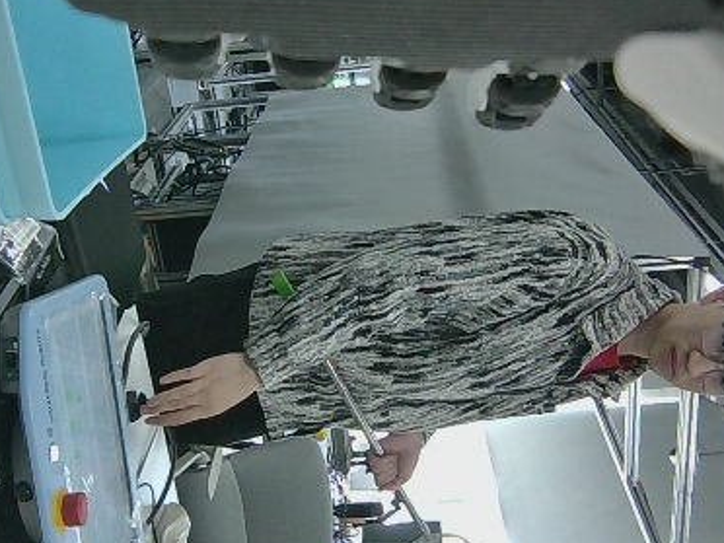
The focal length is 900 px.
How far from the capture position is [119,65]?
72.2 cm

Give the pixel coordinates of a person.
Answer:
[475, 345]

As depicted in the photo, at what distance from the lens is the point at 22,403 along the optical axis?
0.709m

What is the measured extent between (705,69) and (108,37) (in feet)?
2.203

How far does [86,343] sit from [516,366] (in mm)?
1082

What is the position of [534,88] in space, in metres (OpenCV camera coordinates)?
(0.045, -0.047, 0.236)

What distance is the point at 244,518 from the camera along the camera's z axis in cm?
252.3

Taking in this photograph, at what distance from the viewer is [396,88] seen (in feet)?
0.663

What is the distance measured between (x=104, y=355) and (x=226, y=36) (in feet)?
2.648

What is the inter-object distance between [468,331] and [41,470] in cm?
110.0

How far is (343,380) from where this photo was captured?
1711 mm

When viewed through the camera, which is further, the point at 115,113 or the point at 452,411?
the point at 452,411

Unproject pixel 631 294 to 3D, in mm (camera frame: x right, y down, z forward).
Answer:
(536, 47, 1819)

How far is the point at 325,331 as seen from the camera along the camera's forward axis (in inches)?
63.47

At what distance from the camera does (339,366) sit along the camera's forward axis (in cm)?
170.3

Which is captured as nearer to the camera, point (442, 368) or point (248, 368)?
point (248, 368)

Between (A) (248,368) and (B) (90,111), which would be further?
(A) (248,368)

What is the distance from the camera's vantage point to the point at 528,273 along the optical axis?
5.708 feet
